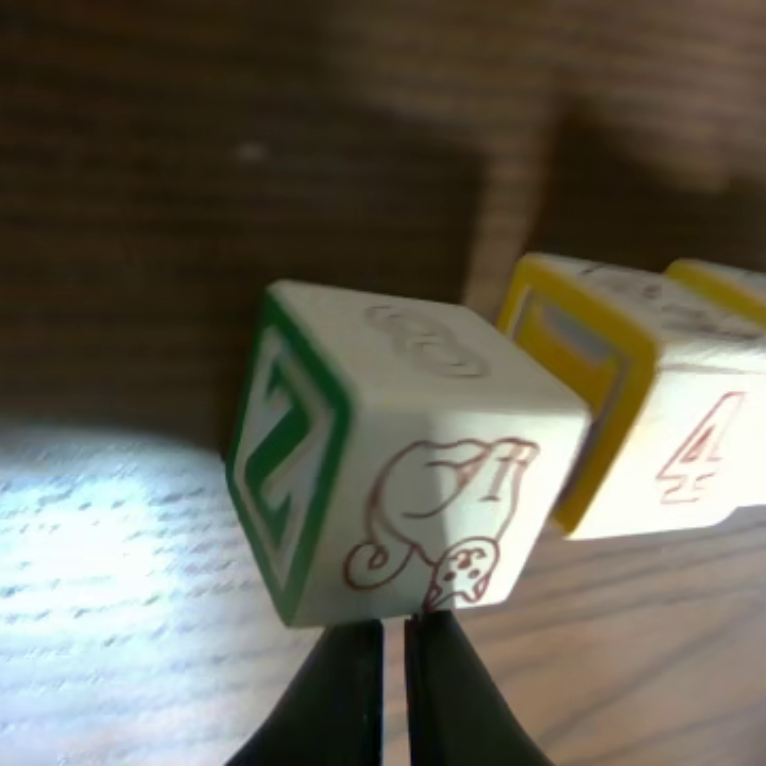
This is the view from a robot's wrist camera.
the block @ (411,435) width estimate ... 40 millimetres
